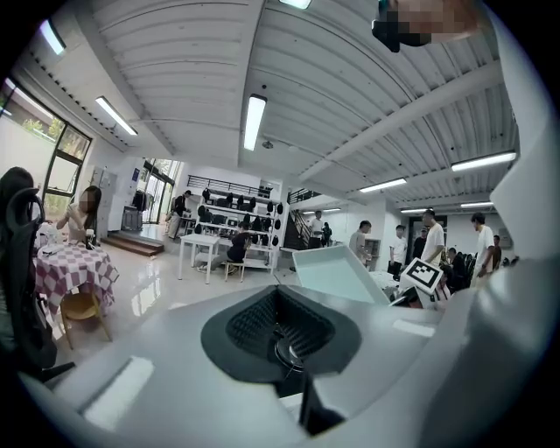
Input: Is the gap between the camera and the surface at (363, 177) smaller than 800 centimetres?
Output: Yep
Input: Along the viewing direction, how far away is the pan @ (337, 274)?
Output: 33 centimetres
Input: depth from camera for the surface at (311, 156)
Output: 287 centimetres
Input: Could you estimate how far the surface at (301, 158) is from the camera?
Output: 309 centimetres
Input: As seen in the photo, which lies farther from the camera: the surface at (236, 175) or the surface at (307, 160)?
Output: The surface at (236, 175)
